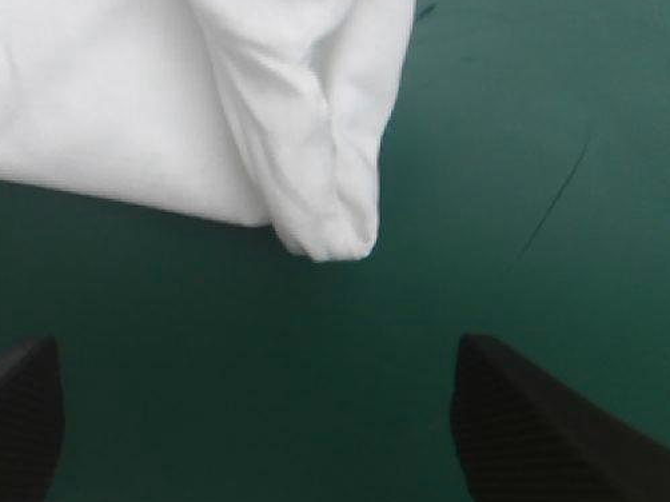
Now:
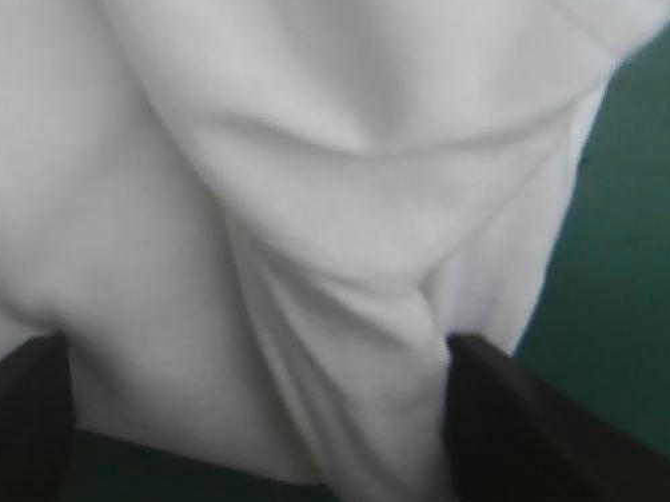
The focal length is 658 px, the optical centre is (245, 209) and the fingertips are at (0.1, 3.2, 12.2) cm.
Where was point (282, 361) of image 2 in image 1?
[237, 119]
